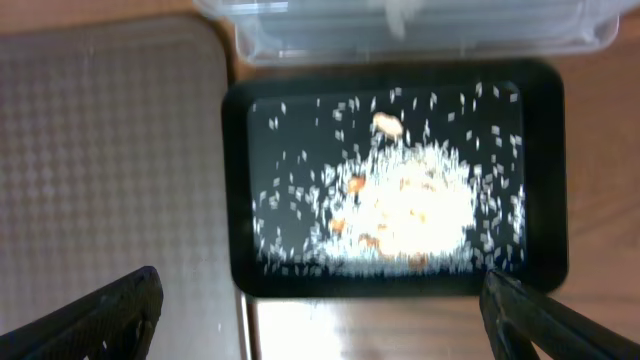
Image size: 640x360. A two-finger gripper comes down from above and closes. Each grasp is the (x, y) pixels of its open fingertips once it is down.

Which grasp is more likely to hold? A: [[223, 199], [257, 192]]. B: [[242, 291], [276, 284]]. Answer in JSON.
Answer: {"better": "A", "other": "finger_hits_object"}

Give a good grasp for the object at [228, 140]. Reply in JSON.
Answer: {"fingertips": [[224, 242], [259, 225]]}

